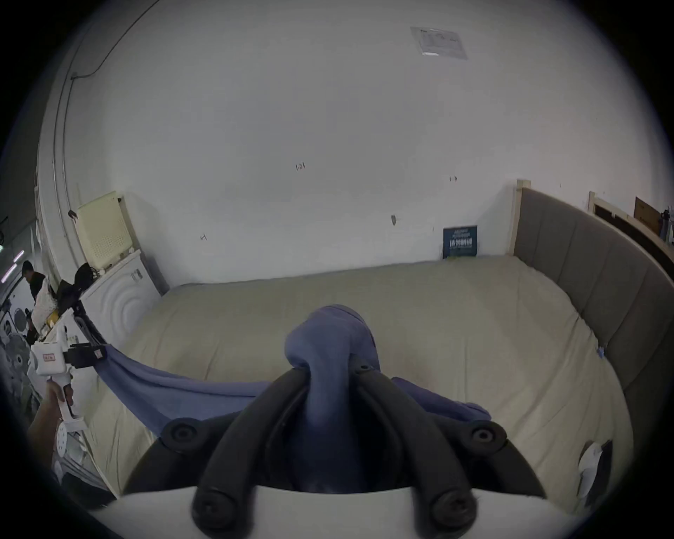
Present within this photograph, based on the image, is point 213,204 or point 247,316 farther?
point 213,204

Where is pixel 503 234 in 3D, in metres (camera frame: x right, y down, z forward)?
(0.809, -0.173, 0.740)

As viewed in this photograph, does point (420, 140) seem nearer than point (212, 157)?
Yes

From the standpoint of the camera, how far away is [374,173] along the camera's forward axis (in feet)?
2.303

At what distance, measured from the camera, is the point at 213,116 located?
591mm

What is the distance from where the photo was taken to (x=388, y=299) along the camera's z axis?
0.607m

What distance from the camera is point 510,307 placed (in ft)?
1.380

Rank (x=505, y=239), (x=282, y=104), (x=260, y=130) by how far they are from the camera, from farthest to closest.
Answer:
(x=505, y=239) → (x=260, y=130) → (x=282, y=104)

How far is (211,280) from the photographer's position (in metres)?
1.072

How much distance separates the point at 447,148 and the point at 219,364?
109.1 centimetres

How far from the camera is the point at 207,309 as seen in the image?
2.495 ft

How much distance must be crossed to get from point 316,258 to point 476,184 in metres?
0.792

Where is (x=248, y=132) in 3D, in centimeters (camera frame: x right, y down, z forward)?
(-36.5, -56.4, 63.9)

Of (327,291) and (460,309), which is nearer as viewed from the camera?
(460,309)

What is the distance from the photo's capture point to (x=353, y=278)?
75.5 centimetres

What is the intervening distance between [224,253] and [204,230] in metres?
0.170

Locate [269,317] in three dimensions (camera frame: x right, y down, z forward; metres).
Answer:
(-0.231, 0.160, 0.645)

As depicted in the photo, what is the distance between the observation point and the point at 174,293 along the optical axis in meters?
0.983

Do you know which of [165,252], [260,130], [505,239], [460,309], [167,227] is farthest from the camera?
[165,252]

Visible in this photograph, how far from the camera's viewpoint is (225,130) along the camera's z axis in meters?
0.629

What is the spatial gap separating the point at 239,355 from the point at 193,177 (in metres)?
0.853

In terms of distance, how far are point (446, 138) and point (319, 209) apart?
59.9cm

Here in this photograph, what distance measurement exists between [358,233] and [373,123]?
450 mm
